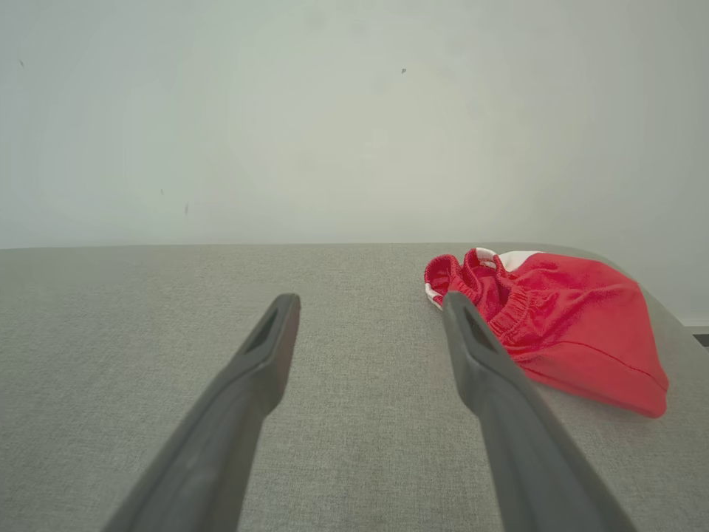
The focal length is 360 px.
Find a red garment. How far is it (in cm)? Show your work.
Location: (562, 307)
Endpoints: (424, 279), (656, 348)
Apparent span = √((656 - 424)² + (348 - 279)²) = 242 px
True span ≈ 18.0 cm
Depth = focal length × true span / apparent span = 360 × 18.0 / 242 = 26.8 cm
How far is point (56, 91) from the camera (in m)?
0.50
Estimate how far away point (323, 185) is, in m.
0.56
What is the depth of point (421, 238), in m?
0.59
